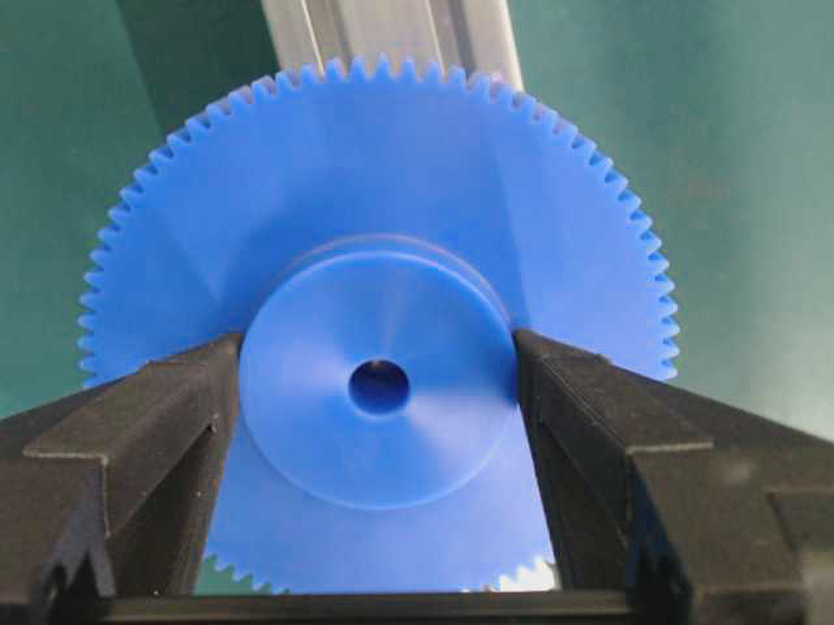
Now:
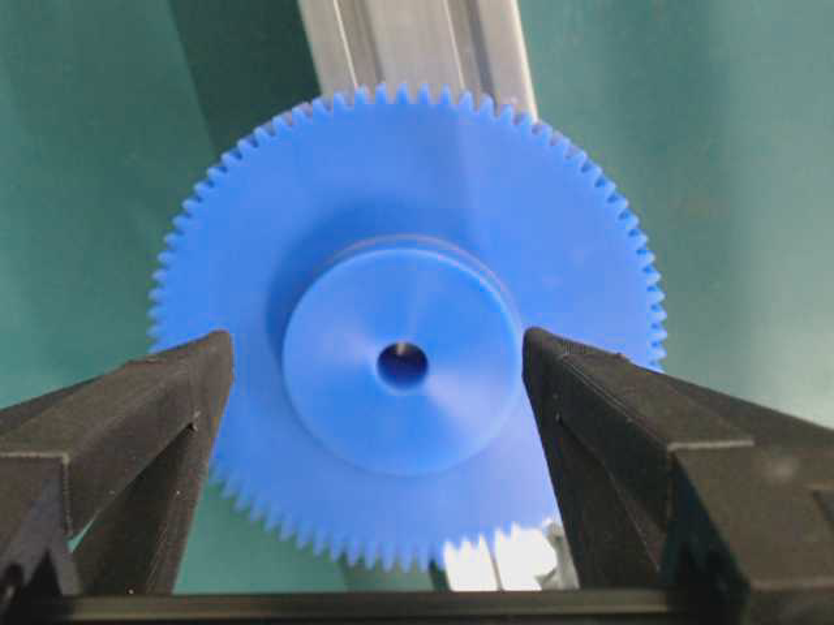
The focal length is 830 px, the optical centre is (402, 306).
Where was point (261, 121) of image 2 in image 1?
[213, 99]
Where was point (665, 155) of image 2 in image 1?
[665, 138]
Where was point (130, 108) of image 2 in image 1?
[60, 87]
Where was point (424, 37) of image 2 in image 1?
[394, 2]
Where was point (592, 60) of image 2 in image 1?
[584, 31]
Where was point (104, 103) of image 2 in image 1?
[30, 81]
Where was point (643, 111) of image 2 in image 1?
[641, 88]
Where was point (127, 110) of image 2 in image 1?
[56, 88]
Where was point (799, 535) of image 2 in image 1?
on the gripper
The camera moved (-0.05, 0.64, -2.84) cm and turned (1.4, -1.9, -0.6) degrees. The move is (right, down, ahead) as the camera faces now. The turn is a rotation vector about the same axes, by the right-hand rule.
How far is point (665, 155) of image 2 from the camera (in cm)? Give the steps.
Same point in image 1: (665, 138)
Lens distortion: small
Corrected for the turn = (665, 138) rotated by (-1.4, 1.9, 0.6) degrees = (696, 160)
Shift in x = 696 - 665 = 31 px
Pixels from centre = 696 - 402 = 294 px
Depth = (focal length * move right - pixels from centre * move ahead) / shift = (830 * (-0.05) - 294 * (-2.84)) / 31 = (-41.5 - (-834.96)) / 31 = 793.46 / 31 = 25.6 cm
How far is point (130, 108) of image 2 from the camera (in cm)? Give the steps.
Same point in image 1: (60, 87)
Lens distortion: small
Corrected for the turn = (60, 87) rotated by (-1.4, 1.9, 0.6) degrees = (96, 108)
Shift in x = 96 - 130 = -34 px
Pixels from centre = 96 - 402 = -306 px
Depth = (focal length * move right - pixels from centre * move ahead) / shift = (830 * (-0.05) - (-306) * (-2.84)) / (-34) = (-41.5 - 869.04) / (-34) = -910.54 / (-34) = 26.8 cm
